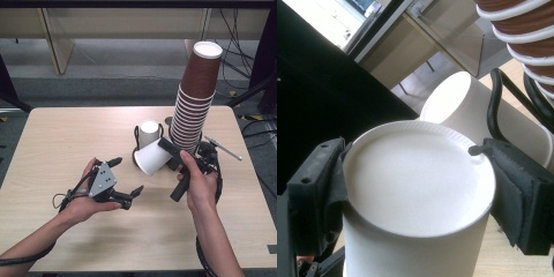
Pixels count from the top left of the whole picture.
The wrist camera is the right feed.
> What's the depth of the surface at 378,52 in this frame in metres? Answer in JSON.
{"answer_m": 1.8}
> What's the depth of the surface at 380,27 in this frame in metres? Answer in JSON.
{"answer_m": 1.1}
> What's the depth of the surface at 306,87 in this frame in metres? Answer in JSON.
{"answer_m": 1.4}
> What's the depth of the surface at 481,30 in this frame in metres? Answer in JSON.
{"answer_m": 2.0}
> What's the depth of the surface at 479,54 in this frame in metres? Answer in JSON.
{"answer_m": 1.9}
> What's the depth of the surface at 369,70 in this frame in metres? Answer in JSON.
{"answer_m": 1.9}
